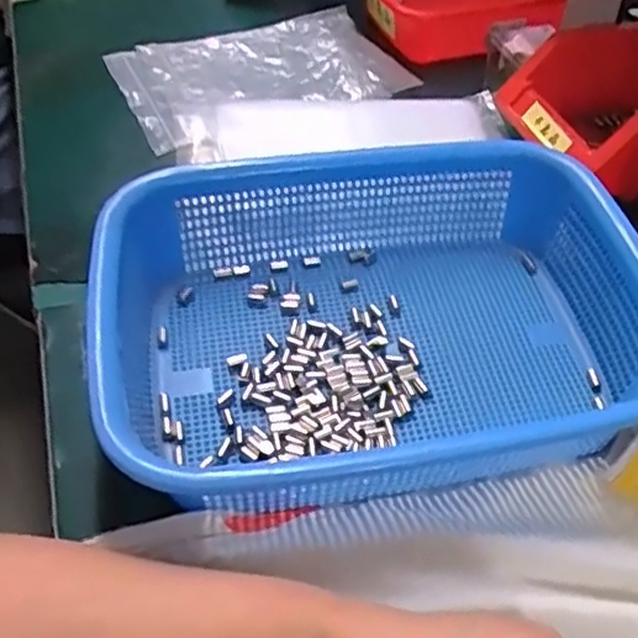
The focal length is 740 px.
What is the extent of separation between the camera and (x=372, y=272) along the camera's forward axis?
46.8 cm

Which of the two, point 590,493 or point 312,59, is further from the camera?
point 312,59

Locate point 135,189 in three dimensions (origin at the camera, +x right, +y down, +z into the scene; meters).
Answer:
(-0.099, -0.070, 0.407)

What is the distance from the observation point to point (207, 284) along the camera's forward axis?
464 millimetres

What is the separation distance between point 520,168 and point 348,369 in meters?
0.166

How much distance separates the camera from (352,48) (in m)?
0.649

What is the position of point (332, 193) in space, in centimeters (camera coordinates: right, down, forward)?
(0.9, -7.6, 44.5)

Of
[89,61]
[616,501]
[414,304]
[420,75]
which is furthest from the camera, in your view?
[89,61]

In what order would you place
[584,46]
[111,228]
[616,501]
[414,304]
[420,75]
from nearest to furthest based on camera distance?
[616,501] → [111,228] → [414,304] → [584,46] → [420,75]

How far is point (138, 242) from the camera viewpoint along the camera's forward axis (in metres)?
0.426

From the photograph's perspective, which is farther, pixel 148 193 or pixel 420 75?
pixel 420 75

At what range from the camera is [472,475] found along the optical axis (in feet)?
1.228

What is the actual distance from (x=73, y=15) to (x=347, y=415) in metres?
0.586

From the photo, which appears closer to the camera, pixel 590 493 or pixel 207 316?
pixel 590 493

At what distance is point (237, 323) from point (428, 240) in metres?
0.139

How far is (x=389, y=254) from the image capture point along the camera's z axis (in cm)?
47.8

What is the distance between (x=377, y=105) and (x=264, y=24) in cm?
19.0

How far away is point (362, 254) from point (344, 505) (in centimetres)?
17.5

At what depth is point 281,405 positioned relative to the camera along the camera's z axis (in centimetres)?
39.5

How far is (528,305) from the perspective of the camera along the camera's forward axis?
1.479 feet

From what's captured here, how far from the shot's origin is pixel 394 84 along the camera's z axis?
0.625m

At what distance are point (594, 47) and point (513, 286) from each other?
22.1cm

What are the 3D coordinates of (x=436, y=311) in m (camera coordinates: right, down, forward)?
(0.073, -0.005, 0.452)
